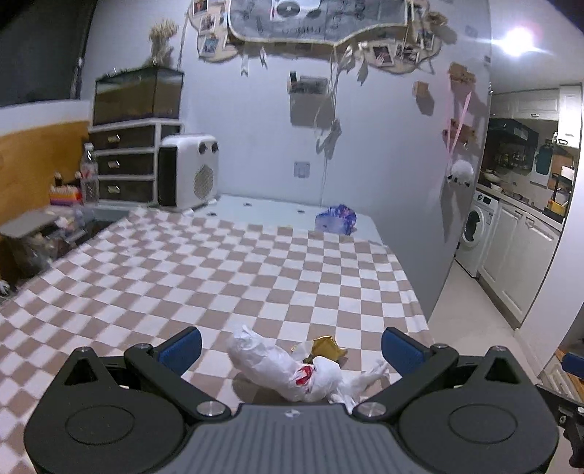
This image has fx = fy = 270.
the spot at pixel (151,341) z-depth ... 31.4 centimeters.
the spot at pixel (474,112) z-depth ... 71.2 centimeters.
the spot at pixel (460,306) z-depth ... 184.8 centimeters.
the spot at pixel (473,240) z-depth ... 233.1 centimeters.
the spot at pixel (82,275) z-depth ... 40.6 centimeters.
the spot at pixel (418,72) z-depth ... 69.1 centimeters.
